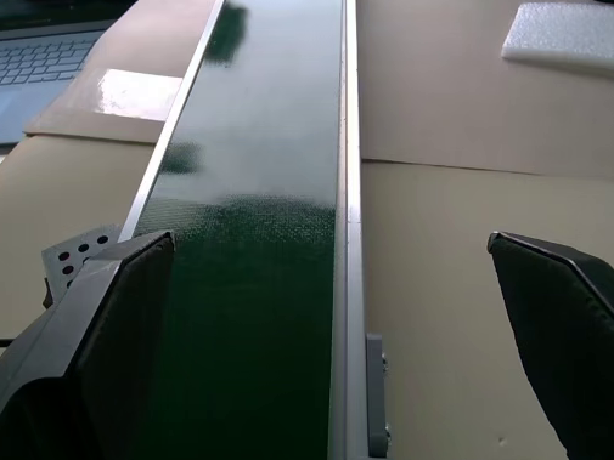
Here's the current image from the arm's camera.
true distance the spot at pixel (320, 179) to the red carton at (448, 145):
No red carton in view
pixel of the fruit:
Fruit not visible
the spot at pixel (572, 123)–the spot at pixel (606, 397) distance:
30.0 cm
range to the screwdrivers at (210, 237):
Not found
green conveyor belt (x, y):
(264, 151)
